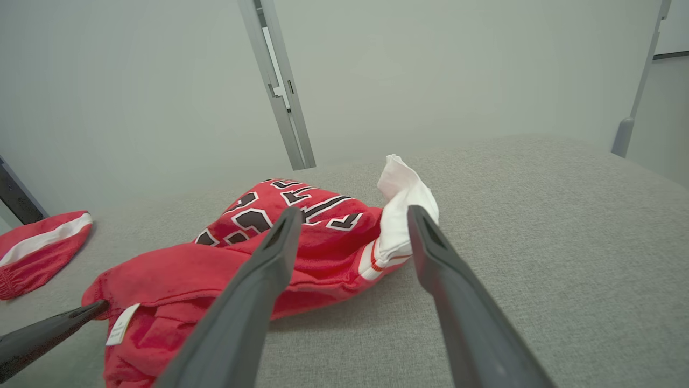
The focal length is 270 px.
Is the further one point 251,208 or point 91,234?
point 91,234

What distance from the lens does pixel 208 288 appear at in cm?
19.8

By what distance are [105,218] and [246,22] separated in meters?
0.54

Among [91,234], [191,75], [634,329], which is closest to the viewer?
[634,329]

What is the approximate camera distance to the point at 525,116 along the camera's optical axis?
0.74m

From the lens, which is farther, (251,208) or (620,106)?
(620,106)

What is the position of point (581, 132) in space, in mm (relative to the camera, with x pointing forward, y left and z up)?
(753, -685, 174)

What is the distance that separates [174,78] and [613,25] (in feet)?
3.72

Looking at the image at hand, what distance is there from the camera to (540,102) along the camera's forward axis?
2.356 feet

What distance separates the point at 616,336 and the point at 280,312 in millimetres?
236

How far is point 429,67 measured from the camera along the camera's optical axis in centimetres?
68.4

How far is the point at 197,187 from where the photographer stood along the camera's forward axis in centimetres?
86.3

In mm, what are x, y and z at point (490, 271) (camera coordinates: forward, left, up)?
(231, -128, -68)

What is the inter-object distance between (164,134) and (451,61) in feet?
2.73

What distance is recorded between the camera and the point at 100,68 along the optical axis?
2.275 ft

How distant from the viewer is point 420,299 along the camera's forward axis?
0.728 feet

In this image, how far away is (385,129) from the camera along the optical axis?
2.516ft

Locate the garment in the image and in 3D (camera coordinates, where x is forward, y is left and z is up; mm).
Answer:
(322, 242), at (200, 16, -37)
